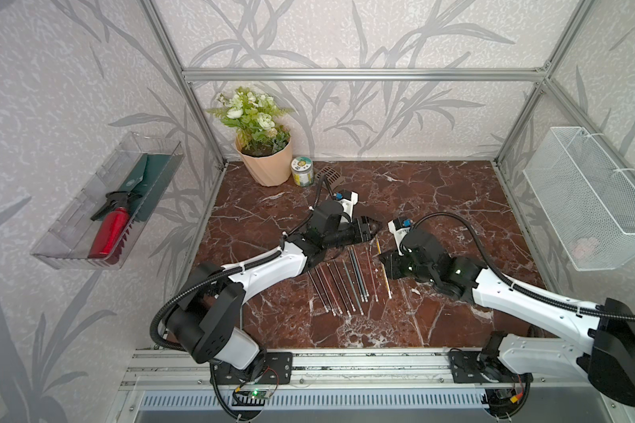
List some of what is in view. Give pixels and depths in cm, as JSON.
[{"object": "teal capped pencil", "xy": [348, 274], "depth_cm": 91.1}, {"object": "red pencil", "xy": [369, 257], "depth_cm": 94.8}, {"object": "green capped pencil", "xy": [354, 253], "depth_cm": 95.3}, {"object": "navy capped pencil", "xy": [362, 298], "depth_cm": 86.2}, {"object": "black capped pencil", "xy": [339, 289], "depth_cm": 88.0}, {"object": "small tin can", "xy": [303, 167], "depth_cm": 109.8}]
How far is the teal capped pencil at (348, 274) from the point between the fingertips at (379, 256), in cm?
16.0
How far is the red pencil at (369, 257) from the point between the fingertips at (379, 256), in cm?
15.1
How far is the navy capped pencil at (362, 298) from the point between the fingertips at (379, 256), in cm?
15.7
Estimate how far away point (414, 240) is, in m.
0.62
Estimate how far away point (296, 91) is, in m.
1.03
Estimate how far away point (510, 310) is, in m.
0.51
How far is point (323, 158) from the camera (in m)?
1.26
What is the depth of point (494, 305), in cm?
53.2
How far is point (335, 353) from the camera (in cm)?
78.5
